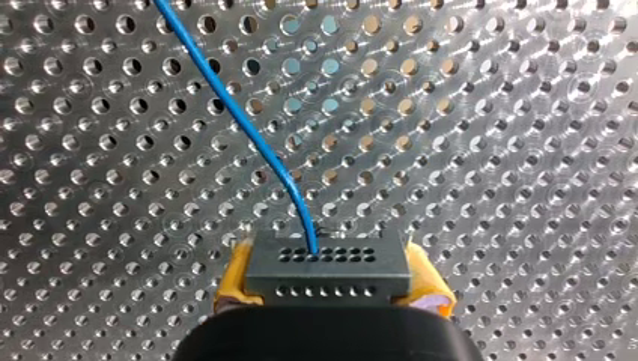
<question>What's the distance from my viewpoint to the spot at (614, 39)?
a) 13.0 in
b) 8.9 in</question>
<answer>b) 8.9 in</answer>
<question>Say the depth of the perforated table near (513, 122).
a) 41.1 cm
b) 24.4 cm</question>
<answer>b) 24.4 cm</answer>
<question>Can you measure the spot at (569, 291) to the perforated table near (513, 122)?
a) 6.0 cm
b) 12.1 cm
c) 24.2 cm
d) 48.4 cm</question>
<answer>b) 12.1 cm</answer>
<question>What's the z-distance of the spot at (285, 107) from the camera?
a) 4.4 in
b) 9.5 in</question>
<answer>b) 9.5 in</answer>
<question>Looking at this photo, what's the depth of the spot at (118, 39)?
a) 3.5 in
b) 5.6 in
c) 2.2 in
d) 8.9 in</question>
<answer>d) 8.9 in</answer>
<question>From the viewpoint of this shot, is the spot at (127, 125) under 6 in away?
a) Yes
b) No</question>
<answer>b) No</answer>
